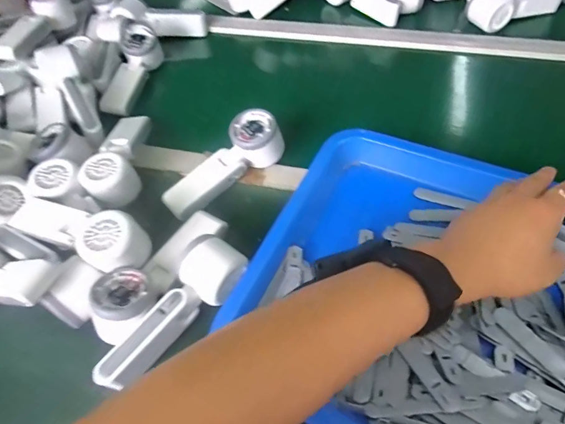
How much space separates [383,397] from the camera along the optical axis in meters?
0.317

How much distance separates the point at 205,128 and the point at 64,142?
38.3cm

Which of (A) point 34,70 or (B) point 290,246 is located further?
(A) point 34,70

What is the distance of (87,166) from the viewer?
49.2cm

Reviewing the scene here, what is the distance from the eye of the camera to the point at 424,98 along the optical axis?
1777mm

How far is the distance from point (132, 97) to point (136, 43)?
0.093 meters

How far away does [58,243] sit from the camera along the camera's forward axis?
42.2 cm

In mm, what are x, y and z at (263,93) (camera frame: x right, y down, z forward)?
(-44, -281, 943)

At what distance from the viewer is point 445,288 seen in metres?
0.242

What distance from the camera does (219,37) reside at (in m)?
0.792

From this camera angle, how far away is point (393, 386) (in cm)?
32.2

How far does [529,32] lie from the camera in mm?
717

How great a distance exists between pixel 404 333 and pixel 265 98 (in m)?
0.799

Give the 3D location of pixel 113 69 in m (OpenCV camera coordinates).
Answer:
(-0.280, -0.236, 0.662)

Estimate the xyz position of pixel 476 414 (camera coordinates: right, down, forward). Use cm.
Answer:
(15.3, 16.0, 30.2)

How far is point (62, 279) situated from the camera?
38.7 centimetres

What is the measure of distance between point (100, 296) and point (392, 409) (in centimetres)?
28.2

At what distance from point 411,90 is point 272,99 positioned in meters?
0.971

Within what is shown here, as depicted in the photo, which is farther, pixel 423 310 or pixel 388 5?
pixel 388 5

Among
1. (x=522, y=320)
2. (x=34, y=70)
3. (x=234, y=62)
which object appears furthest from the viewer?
(x=234, y=62)

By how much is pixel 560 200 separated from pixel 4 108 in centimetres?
75.0

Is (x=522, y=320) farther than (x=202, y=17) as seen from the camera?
No

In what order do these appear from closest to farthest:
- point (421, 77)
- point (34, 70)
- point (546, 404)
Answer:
point (546, 404)
point (34, 70)
point (421, 77)
